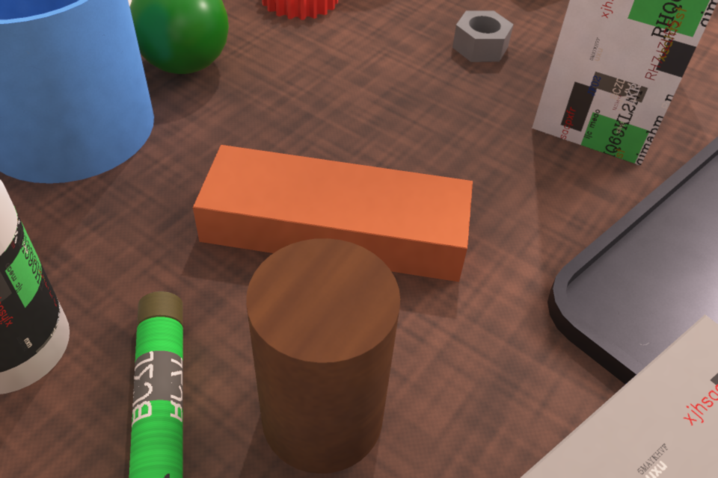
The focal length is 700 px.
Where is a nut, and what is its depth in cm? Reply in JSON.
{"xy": [482, 42], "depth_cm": 43.5}
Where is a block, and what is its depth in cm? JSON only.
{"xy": [336, 208], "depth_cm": 32.1}
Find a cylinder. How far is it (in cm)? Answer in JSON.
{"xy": [322, 350], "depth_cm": 20.7}
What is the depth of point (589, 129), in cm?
38.6
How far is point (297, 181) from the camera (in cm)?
33.2
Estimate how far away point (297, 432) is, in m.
0.241
